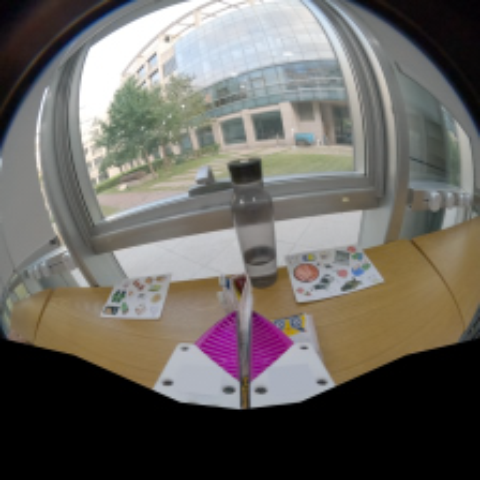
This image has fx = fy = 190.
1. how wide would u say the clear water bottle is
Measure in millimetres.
62 millimeters
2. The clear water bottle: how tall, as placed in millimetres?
247 millimeters
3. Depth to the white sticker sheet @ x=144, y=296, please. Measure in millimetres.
413 millimeters
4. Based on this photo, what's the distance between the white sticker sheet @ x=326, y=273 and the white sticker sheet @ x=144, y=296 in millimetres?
439 millimeters
